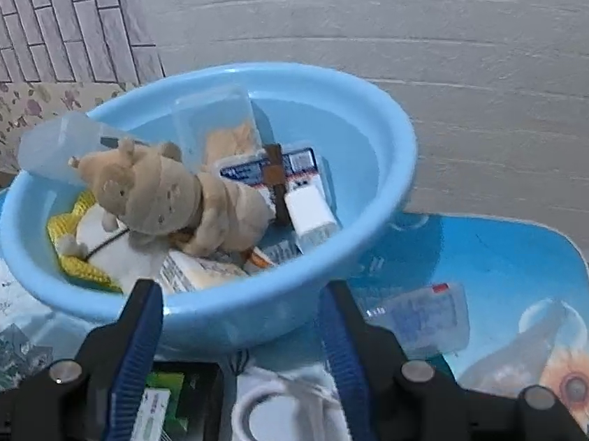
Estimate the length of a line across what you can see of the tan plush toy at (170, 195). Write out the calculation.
Physical size ≈ 12.2 cm
Edges: (71, 164), (267, 225)
Apparent size = sqrt((267 - 71)^2 + (225 - 164)^2) = 205 px
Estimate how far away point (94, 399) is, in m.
0.07
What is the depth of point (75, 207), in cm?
28.4
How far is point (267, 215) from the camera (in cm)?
26.3
